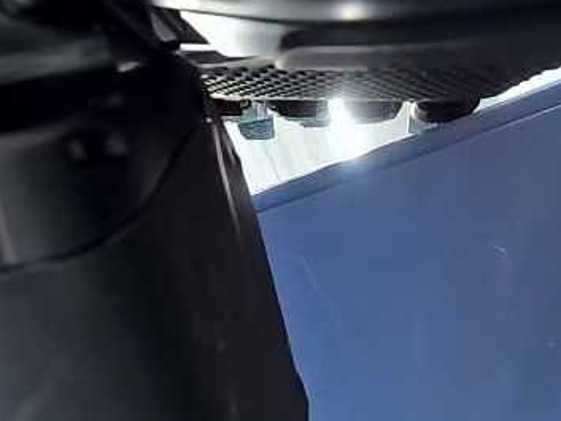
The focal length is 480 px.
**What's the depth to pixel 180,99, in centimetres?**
I'd say 6.0 centimetres.

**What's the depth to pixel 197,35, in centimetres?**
I'd say 6.3 centimetres.

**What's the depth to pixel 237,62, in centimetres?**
I'd say 7.0 centimetres.

